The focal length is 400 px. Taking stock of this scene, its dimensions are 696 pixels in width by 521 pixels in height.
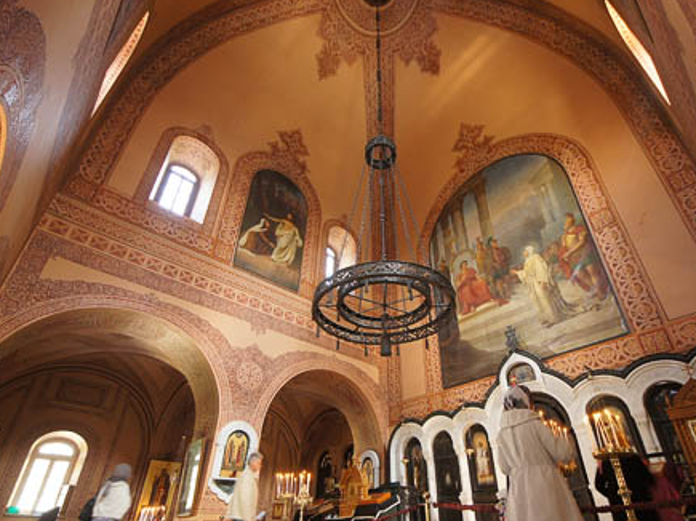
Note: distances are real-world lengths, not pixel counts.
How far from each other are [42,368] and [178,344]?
690 cm

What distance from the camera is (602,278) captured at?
23.5ft

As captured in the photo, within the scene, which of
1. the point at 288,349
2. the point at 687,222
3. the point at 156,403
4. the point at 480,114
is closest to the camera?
the point at 687,222

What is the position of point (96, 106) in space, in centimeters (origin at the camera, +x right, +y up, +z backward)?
(-379, 231, -690)

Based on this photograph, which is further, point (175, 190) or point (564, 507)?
point (175, 190)

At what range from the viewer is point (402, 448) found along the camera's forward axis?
9094mm

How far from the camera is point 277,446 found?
14.1m

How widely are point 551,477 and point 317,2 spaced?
36.4 feet

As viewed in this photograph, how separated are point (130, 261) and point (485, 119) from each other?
29.2ft

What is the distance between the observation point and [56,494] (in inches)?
435

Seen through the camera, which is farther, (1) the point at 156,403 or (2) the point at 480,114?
(1) the point at 156,403

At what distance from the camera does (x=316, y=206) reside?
1159 centimetres

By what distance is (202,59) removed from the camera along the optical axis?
381 inches

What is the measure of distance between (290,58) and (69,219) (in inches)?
247

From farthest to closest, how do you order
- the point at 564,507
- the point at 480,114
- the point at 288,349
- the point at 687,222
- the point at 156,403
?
the point at 156,403, the point at 480,114, the point at 288,349, the point at 687,222, the point at 564,507

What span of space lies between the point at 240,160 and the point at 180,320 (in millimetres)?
4558

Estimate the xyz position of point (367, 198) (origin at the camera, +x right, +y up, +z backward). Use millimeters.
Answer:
(662, 1728, -12048)

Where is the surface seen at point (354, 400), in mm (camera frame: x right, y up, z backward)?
(223, -3624, -9995)

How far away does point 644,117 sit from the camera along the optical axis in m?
7.61

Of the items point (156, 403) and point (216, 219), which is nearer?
point (216, 219)

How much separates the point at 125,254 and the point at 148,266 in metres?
0.39

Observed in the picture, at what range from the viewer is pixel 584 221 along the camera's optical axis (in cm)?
791

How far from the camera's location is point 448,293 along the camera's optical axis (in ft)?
17.0
